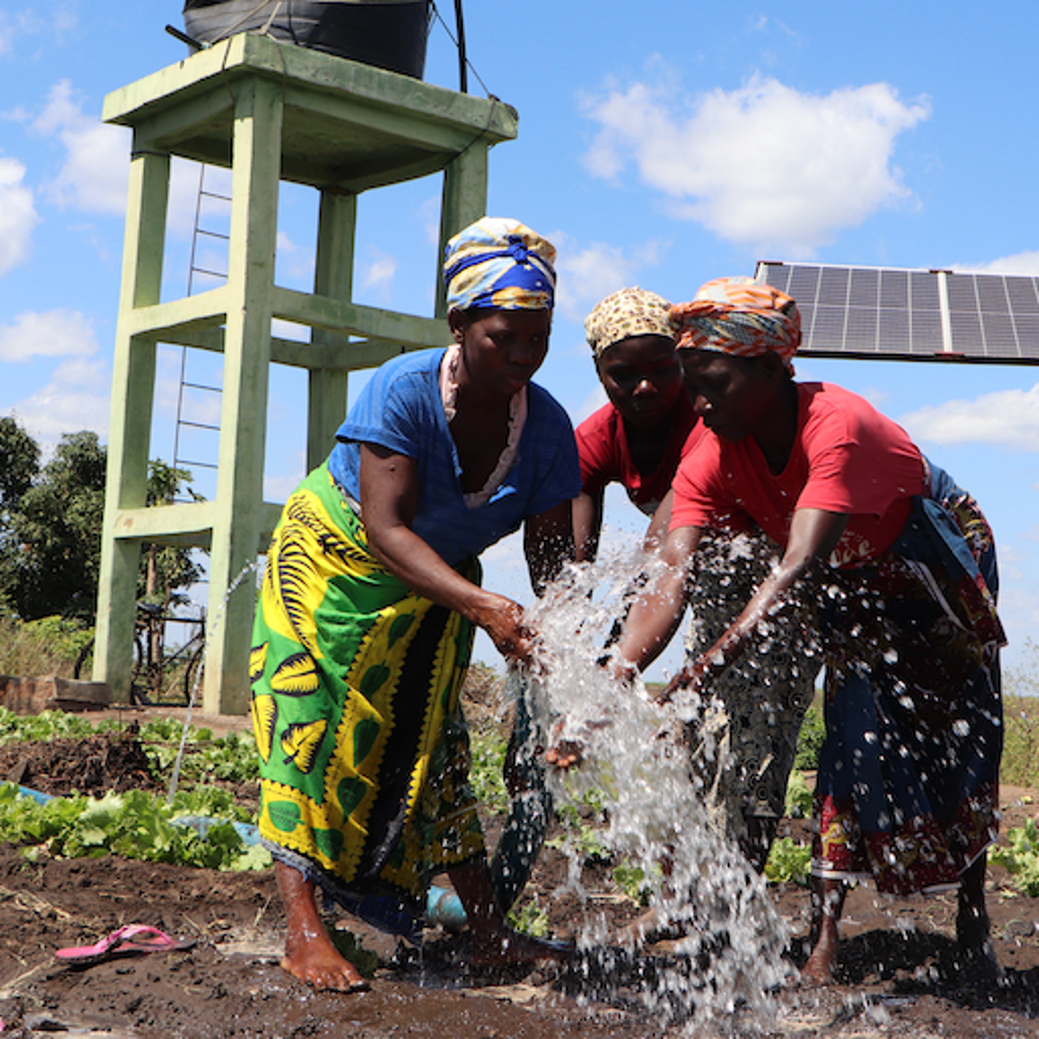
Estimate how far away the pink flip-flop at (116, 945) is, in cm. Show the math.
Edges: (62, 959), (190, 941)
Physical size ≈ 34.6 cm
Size in pixels = √((190 − 62)² + (959 − 941)²) = 129 px
Focal length ≈ 1450 px
Distance from the camera = focal length × physical size ÷ size in pixels = 1450 × 34.6 ÷ 129 = 388.9 cm
